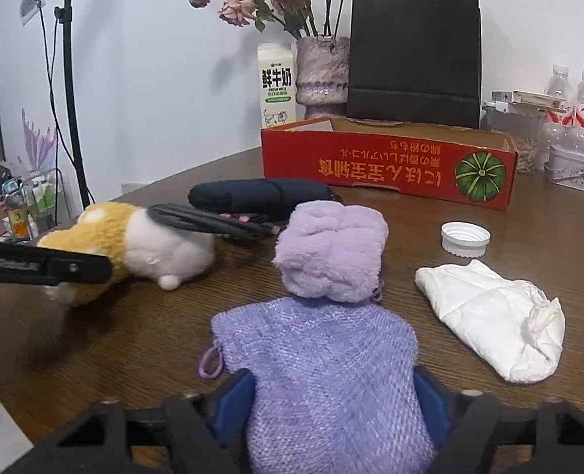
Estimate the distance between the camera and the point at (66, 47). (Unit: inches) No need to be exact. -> Looks like 28 in.
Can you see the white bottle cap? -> yes
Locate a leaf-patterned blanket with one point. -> I can't spot any leaf-patterned blanket.
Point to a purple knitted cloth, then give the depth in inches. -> (326, 369), 6 in
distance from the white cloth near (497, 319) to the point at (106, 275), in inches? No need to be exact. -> About 9 in.
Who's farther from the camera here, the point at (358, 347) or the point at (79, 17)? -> The point at (79, 17) lies farther out.
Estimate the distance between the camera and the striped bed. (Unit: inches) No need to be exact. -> I can't spot any striped bed.
